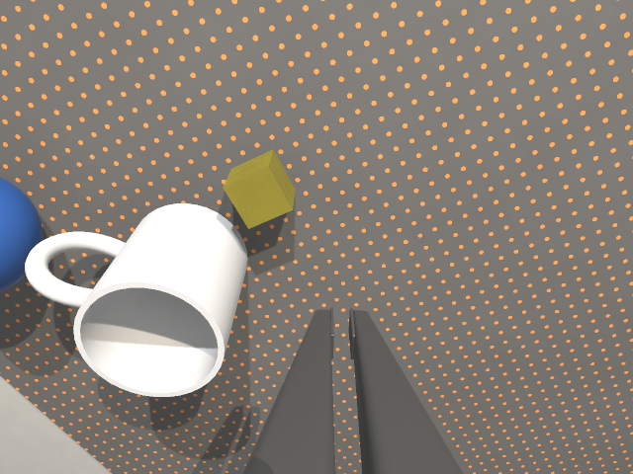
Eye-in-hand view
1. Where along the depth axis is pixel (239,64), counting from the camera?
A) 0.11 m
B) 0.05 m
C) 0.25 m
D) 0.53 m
C) 0.25 m
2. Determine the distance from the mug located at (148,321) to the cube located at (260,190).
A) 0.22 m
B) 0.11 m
B) 0.11 m
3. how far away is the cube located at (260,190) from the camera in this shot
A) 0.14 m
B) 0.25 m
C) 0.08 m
B) 0.25 m
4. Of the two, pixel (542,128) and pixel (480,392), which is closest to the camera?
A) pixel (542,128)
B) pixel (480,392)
A) pixel (542,128)
